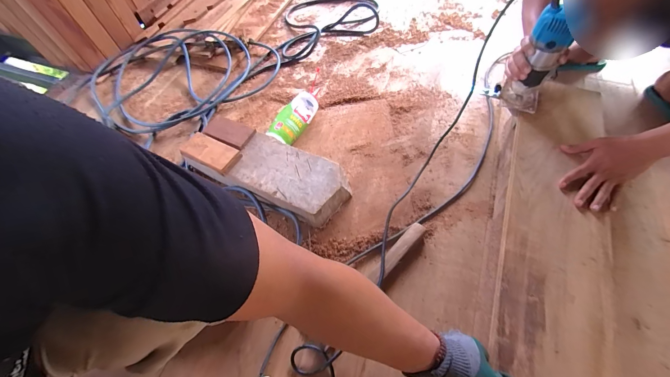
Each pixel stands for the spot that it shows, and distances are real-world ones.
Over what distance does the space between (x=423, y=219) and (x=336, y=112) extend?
1.312 ft

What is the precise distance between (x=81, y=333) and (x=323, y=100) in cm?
75.1

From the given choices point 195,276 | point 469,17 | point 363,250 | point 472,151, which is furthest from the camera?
point 469,17

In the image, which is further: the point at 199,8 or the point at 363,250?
the point at 199,8

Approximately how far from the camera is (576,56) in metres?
0.827

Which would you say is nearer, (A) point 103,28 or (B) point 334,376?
(B) point 334,376

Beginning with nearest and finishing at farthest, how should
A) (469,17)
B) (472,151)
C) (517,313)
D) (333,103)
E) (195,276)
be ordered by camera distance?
(195,276), (517,313), (472,151), (333,103), (469,17)

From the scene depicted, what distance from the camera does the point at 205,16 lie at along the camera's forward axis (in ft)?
3.439

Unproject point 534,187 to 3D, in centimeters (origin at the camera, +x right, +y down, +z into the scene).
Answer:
(39.8, -0.3, 56.3)

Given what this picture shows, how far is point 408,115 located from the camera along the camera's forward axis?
80.3cm

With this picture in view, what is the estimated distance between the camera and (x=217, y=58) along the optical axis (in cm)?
96.3

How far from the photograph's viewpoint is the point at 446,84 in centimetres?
86.5

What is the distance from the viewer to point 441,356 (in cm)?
34.8

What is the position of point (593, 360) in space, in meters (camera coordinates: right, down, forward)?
(0.377, 0.251, 0.411)

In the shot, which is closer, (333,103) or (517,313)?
(517,313)

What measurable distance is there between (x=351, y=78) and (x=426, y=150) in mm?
351

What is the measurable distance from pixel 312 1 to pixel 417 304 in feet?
3.797

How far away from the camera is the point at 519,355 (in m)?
0.419

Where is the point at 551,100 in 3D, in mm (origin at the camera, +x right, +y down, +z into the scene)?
(517, -210, 676)

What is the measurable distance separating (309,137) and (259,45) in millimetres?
450

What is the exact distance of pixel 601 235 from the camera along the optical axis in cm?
50.9

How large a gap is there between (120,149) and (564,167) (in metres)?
0.720

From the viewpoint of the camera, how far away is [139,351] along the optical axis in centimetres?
24.2
